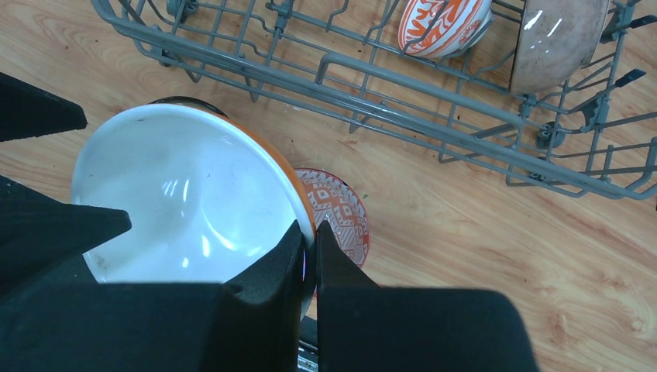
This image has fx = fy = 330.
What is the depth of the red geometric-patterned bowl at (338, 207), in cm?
28.8
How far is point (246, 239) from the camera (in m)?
0.178
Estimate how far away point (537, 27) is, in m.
0.295
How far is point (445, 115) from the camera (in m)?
0.420
